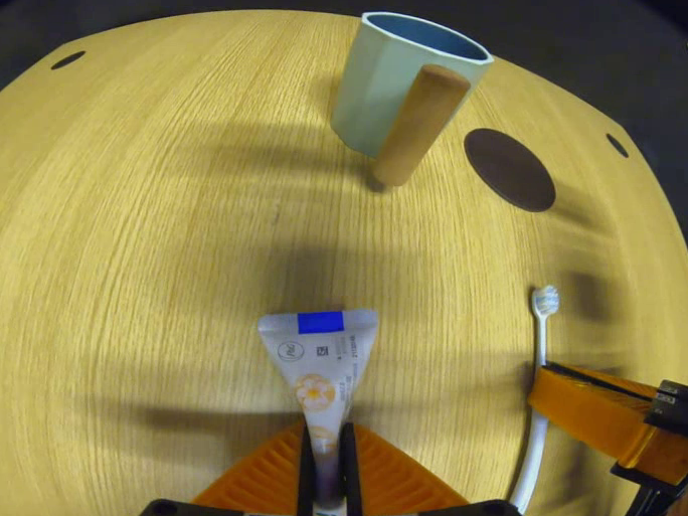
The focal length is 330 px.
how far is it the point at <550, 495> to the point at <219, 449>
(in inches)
10.4 inches

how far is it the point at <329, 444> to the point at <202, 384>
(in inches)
3.0 inches

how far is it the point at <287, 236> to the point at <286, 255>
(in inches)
0.5 inches

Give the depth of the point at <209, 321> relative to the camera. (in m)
0.155 metres

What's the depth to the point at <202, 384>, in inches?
5.6 inches

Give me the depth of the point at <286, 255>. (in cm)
17.8 centimetres

